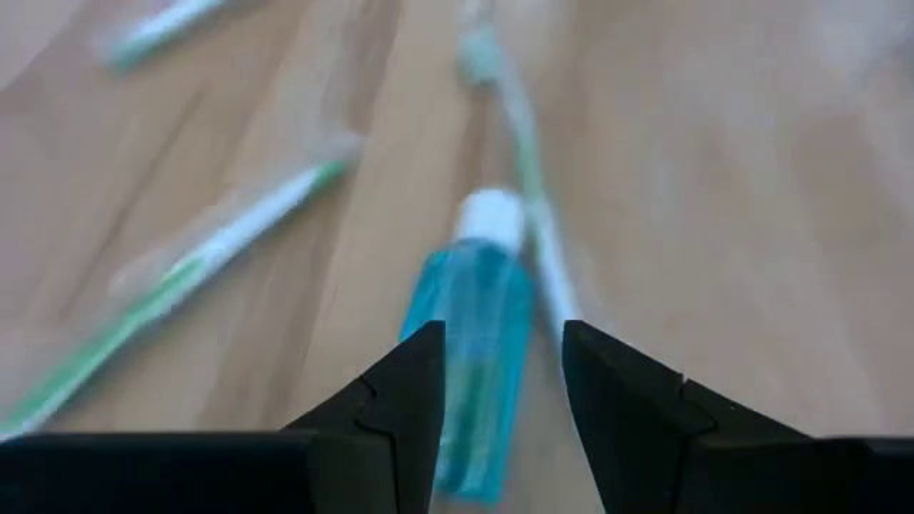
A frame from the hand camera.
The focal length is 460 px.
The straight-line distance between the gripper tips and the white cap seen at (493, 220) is 5.4 centimeters.
